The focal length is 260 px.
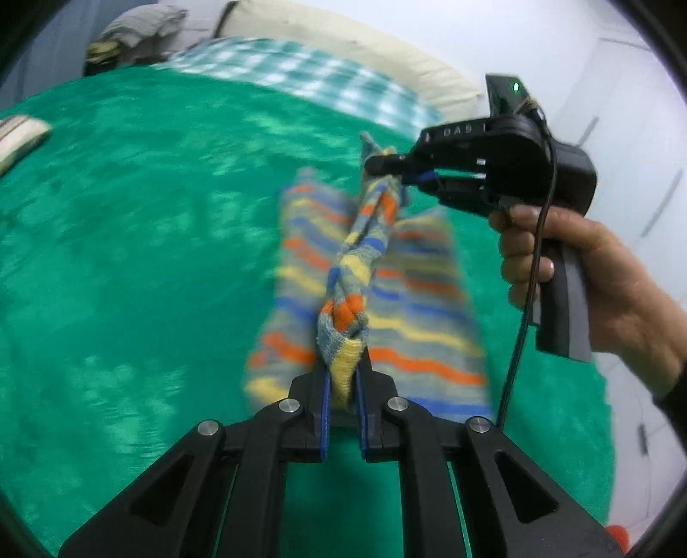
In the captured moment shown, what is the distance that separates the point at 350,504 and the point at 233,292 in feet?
0.531

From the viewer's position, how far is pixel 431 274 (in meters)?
0.253

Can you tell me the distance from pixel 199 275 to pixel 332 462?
0.155 metres

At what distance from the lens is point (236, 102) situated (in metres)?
0.464

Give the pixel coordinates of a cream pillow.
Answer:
(344,34)

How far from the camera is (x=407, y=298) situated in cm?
22.2

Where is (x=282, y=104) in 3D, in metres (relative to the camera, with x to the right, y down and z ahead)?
(-0.157, -0.465, 0.572)

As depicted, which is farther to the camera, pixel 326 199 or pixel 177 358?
pixel 326 199

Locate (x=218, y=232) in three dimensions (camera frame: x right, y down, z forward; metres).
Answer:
(-0.106, -0.041, 0.208)

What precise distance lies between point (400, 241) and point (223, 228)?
0.575ft

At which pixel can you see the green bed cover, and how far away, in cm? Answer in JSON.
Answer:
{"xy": [128, 215], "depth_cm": 17.2}

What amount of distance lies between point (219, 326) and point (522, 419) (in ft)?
1.029

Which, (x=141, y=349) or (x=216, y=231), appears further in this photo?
(x=216, y=231)

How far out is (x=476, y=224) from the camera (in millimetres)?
480

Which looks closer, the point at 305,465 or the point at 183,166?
the point at 305,465

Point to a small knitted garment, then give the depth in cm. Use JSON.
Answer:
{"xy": [412, 296], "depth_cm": 22.6}

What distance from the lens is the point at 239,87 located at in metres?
0.583

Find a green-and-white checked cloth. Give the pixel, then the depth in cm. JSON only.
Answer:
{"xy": [301, 74], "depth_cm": 91.1}

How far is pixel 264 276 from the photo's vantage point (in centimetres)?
20.0

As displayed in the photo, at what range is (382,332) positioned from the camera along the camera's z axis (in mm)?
189

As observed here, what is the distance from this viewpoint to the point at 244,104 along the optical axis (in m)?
0.470
